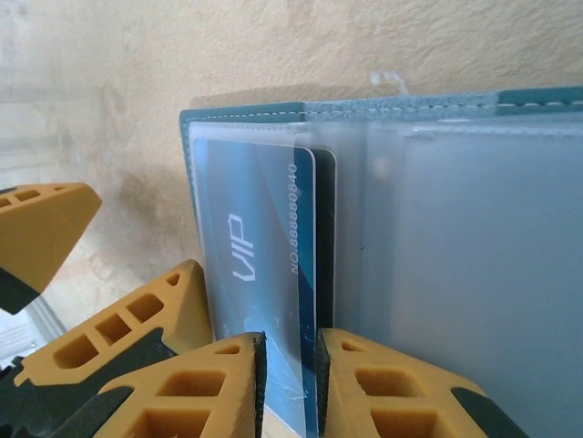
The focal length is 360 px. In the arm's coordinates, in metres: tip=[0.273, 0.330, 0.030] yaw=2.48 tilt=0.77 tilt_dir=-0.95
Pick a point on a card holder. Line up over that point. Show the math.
Card holder: pixel (437, 228)
Where the gripper would land: (301, 340)
Offset right in the picture ≈ 0.030 m
Offset up in the picture ≈ 0.037 m
Picture right, in the arm's axes = (cos(yaw), sin(yaw)) = (cos(2.48), sin(2.48)) = (-0.789, 0.614)
Picture up, in the arm's axes = (-sin(yaw), cos(yaw)) = (-0.614, -0.789)
Move = offset right × picture right + offset up × picture up = 0.030 × (-0.789, 0.614) + 0.037 × (-0.614, -0.789) = (-0.046, -0.011) m
New position = tip + move = (0.273, 0.330) + (-0.046, -0.011) = (0.227, 0.319) m
Length of the move = √((-0.046)² + (-0.011)²) = 0.047 m
Lined up to begin with (within 0.02 m)? 0.047 ≥ 0.02, so no
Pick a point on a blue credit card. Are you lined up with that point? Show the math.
Blue credit card: pixel (246, 246)
Where the gripper would land: (301, 340)
Offset right in the picture ≈ -0.021 m
Offset up in the picture ≈ 0.022 m
Picture right, in the arm's axes = (cos(yaw), sin(yaw)) = (cos(2.48), sin(2.48)) = (-0.789, 0.614)
Picture up, in the arm's axes = (-sin(yaw), cos(yaw)) = (-0.614, -0.789)
Move = offset right × picture right + offset up × picture up = -0.021 × (-0.789, 0.614) + 0.022 × (-0.614, -0.789) = (0.003, -0.030) m
New position = tip + move = (0.273, 0.330) + (0.003, -0.030) = (0.276, 0.300) m
Length of the move = √(0.003² + (-0.030)²) = 0.030 m
Lined up (within 0.02 m)? 0.030 ≥ 0.02, so no
